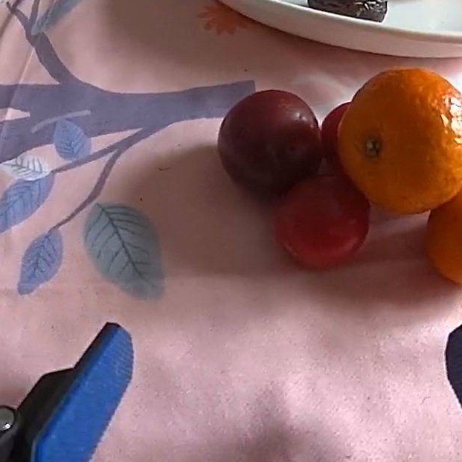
Would pushing the dark fruit at (268, 139) to the right, as seen from the camera, move it toward the big orange at (408, 139)?
yes
Viewing this image upside down (turned, not mirrored), which side of the dark fruit at (268, 139) is the big orange at (408, 139) on, left or right?
left
